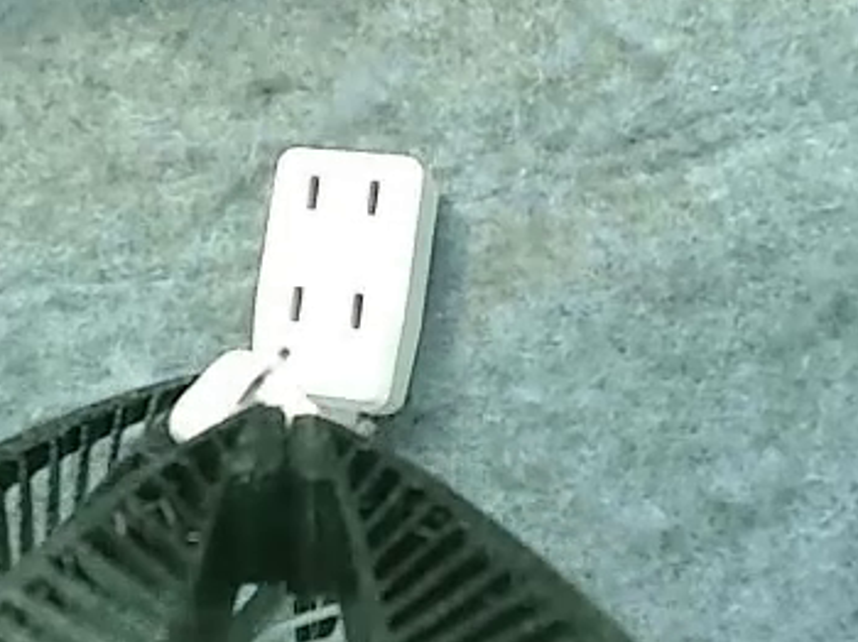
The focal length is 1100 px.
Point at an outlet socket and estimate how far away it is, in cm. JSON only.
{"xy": [346, 273], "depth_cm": 20.9}
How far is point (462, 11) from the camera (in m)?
0.237
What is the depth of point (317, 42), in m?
0.240
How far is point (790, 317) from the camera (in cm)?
21.8
